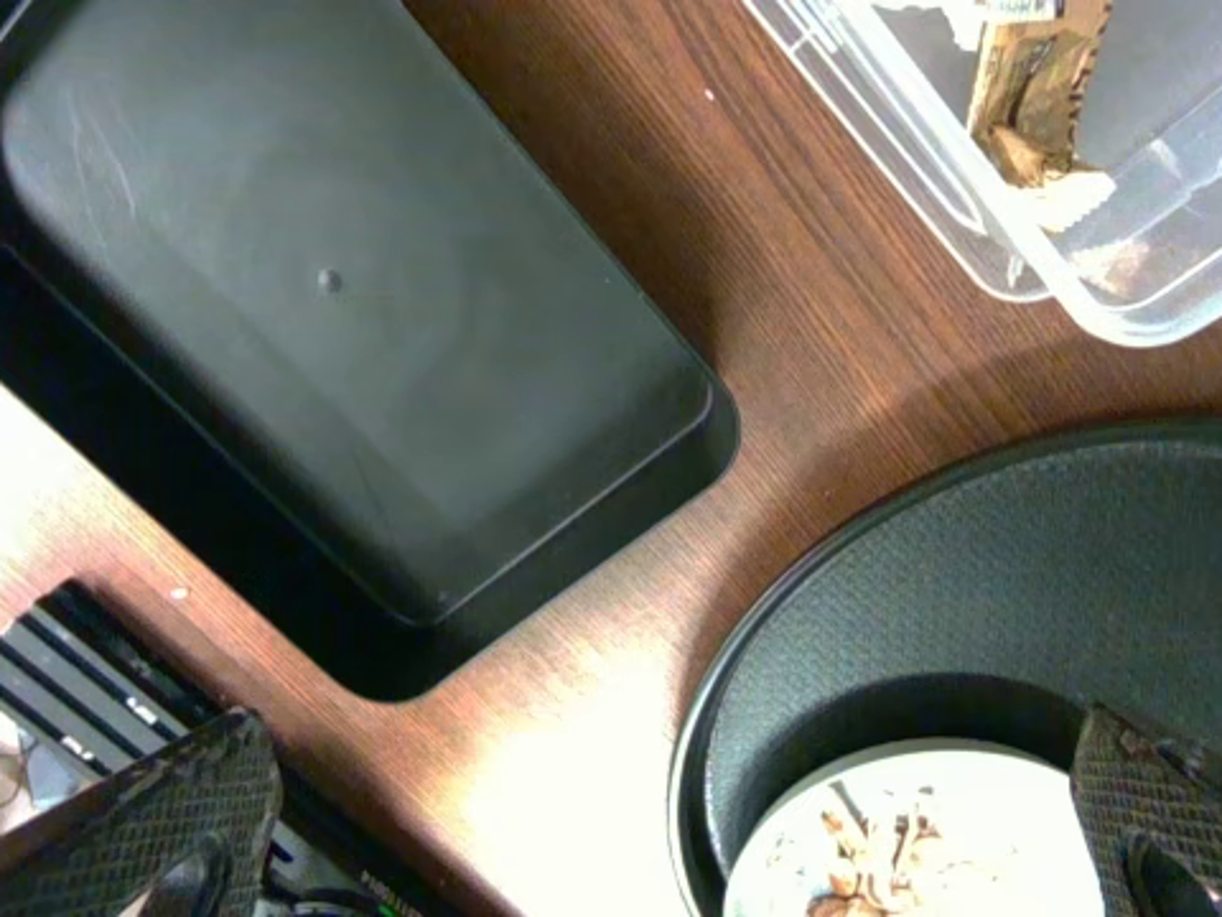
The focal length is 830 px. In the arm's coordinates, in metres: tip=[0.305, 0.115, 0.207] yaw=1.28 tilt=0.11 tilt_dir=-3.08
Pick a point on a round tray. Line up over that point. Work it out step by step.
Round tray: pixel (1215, 574)
Spot straight below the gripper: (700, 355)
Offset right in the image ~ 0.204 m
Offset up in the image ~ -0.085 m
Image right, in the arm's axes = (cos(yaw), sin(yaw)) = (cos(1.28), sin(1.28)) = (0.287, 0.958)
Image up, in the arm's axes = (-sin(yaw), cos(yaw)) = (-0.958, 0.287)
Move = offset right * image right + offset up * image up = 0.204 * (0.287, 0.958) + (-0.085) * (-0.958, 0.287) = (0.140, 0.171) m
New position = tip + move = (0.305, 0.115) + (0.140, 0.171) = (0.445, 0.286) m
Length of the move = sqrt(0.140**2 + 0.171**2) = 0.221 m
Lined up before the move (within 0.02 m)? 0.221 >= 0.02, so no
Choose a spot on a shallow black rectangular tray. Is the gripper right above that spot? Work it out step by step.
Shallow black rectangular tray: pixel (217, 217)
Spot straight below the gripper: (700, 355)
Offset right in the image ~ -0.172 m
Offset up in the image ~ 0.044 m
Image right, in the arm's axes = (cos(yaw), sin(yaw)) = (cos(1.28), sin(1.28)) = (0.287, 0.958)
Image up, in the arm's axes = (-sin(yaw), cos(yaw)) = (-0.958, 0.287)
Move = offset right * image right + offset up * image up = -0.172 * (0.287, 0.958) + 0.044 * (-0.958, 0.287) = (-0.092, -0.152) m
New position = tip + move = (0.305, 0.115) + (-0.092, -0.152) = (0.213, -0.037) m
Length of the move = sqrt((-0.092)**2 + (-0.152)**2) = 0.178 m
Lined up (within 0.02 m)? 0.178 >= 0.02, so no
